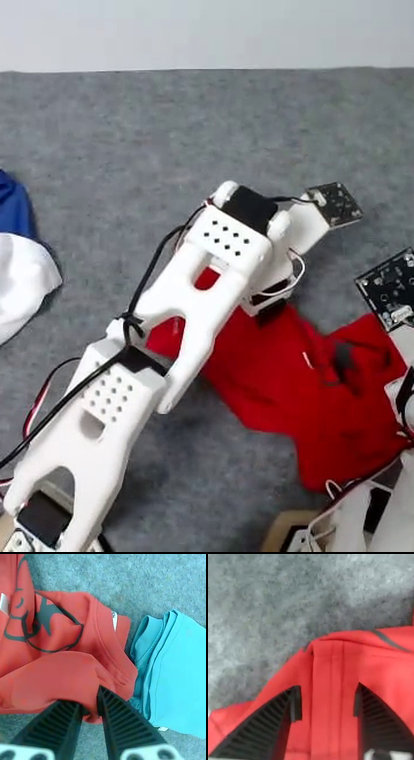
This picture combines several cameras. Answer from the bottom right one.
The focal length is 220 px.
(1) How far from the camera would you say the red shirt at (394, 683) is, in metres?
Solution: 0.13 metres
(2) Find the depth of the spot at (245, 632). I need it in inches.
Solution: 6 inches
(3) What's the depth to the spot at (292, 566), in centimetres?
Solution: 13 centimetres
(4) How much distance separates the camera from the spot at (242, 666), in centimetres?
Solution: 15 centimetres
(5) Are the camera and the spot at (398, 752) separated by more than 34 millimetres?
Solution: Yes
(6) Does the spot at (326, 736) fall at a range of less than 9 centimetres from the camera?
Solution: No
